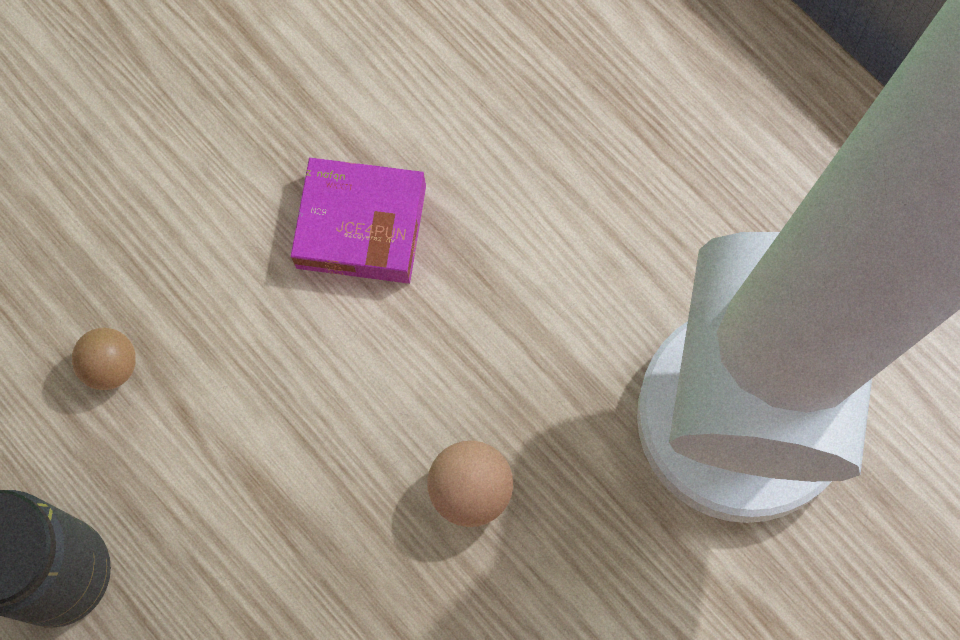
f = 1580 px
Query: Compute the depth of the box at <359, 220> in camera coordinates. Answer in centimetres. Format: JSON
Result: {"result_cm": 109.4}
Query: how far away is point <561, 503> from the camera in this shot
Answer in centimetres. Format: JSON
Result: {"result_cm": 106.7}
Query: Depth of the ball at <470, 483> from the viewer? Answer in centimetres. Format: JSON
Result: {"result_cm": 101.6}
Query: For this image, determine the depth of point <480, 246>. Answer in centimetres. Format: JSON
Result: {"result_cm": 111.8}
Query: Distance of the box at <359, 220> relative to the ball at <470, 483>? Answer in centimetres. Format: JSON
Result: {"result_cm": 20.6}
